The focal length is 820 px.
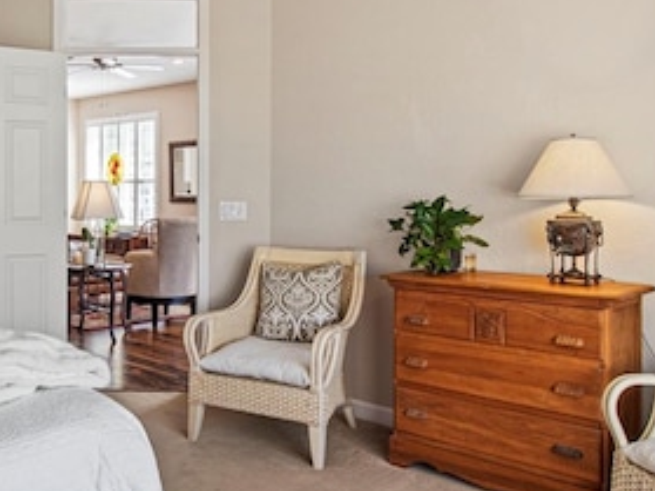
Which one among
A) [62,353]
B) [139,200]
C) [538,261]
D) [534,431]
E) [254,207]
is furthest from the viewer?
[139,200]

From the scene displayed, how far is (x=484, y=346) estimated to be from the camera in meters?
3.36

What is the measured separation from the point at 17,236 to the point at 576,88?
2.93 m

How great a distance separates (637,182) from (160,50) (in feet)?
8.68

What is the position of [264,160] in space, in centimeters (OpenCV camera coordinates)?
(-38, -48, 473)

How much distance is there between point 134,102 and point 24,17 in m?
5.92

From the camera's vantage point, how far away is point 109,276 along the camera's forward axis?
7.10 metres

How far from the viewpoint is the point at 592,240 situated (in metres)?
3.41

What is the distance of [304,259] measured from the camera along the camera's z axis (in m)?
4.34

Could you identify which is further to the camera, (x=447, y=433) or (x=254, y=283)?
(x=254, y=283)

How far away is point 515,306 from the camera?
10.8ft

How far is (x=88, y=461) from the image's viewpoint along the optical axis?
139 centimetres

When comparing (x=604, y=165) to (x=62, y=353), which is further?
(x=604, y=165)

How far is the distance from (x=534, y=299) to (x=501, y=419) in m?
0.48

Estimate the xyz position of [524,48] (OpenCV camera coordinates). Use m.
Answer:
(0.82, -0.85, 3.88)

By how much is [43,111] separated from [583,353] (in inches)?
124

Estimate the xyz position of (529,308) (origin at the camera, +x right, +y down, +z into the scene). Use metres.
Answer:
(0.73, 0.25, 3.25)

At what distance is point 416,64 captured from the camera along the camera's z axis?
4218mm

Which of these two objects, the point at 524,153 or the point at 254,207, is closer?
the point at 524,153

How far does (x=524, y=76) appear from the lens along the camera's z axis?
3880 mm

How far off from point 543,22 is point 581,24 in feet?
0.54

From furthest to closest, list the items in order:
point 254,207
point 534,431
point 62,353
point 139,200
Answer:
point 139,200 > point 254,207 > point 534,431 > point 62,353

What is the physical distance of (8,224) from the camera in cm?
444
